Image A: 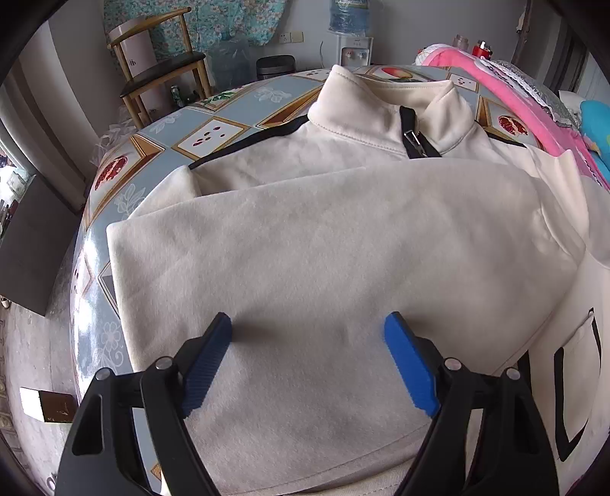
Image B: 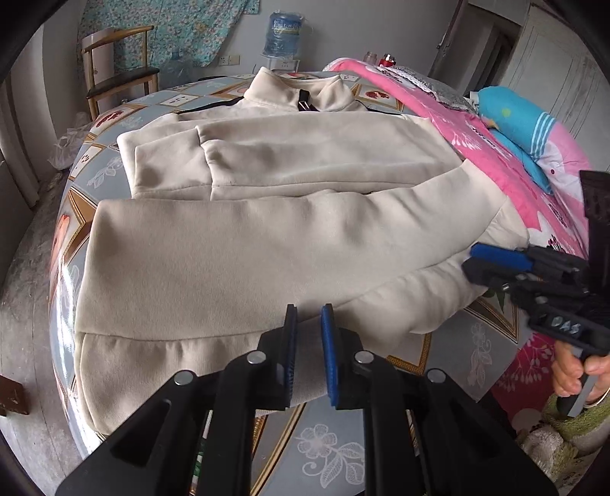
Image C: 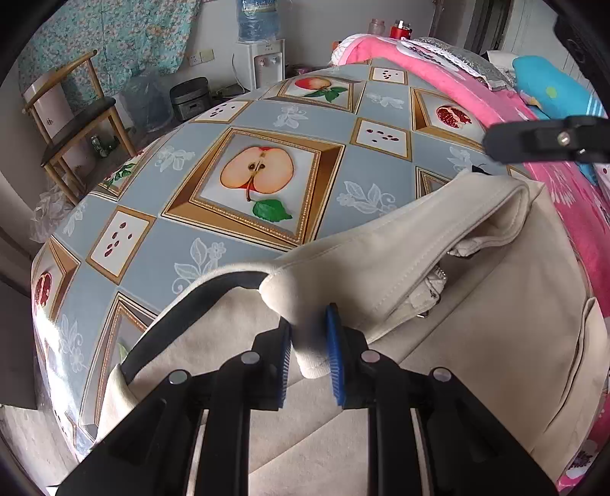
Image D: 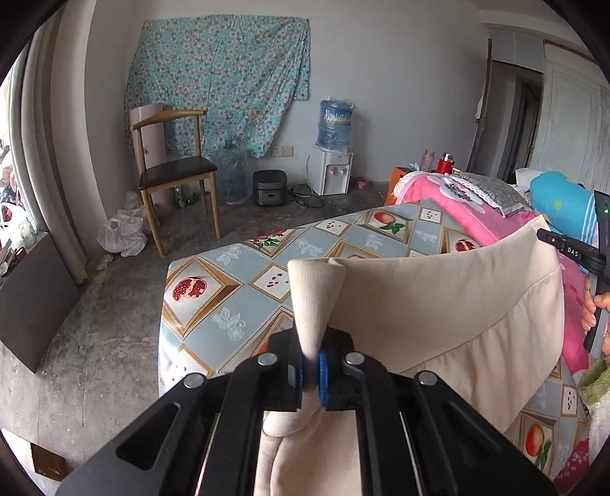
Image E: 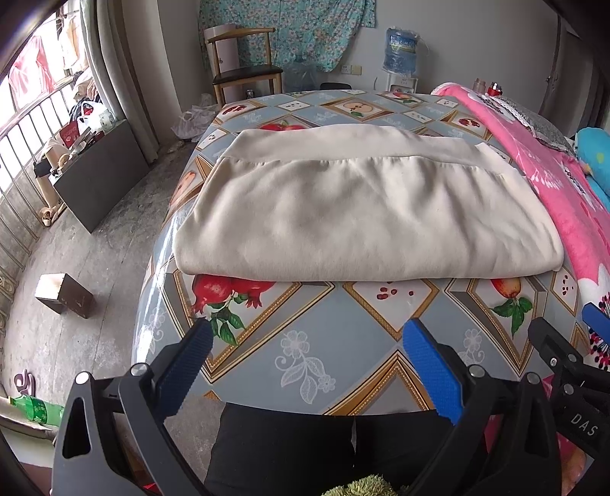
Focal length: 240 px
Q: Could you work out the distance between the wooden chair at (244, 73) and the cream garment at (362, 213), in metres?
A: 1.373
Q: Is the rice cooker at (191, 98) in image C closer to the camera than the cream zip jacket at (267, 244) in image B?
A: No.
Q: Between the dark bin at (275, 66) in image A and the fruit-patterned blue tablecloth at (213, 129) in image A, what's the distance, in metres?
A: 1.182
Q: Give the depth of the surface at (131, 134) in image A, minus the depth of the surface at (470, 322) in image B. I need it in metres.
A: 0.700
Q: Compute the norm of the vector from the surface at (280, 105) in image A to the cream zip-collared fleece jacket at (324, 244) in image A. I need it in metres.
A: 0.199
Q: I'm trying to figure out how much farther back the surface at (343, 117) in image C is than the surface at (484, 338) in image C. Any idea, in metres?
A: 0.133
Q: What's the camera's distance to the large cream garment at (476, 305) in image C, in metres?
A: 0.119
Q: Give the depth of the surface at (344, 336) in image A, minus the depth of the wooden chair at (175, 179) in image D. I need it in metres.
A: -0.828
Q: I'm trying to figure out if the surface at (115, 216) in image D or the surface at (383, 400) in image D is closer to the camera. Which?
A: surface at (383, 400) in image D
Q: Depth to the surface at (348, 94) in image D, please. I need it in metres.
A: 1.524
